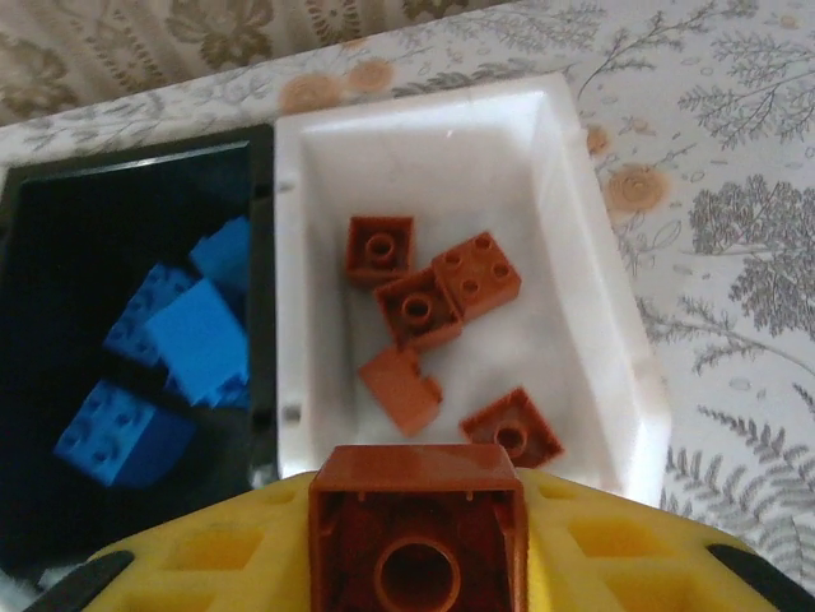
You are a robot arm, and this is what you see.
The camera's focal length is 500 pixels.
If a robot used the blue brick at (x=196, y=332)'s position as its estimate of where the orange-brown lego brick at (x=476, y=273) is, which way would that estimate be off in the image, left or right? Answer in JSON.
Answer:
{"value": "left"}
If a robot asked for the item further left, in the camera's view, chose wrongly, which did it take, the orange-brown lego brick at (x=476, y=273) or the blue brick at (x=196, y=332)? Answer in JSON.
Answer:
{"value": "the orange-brown lego brick"}
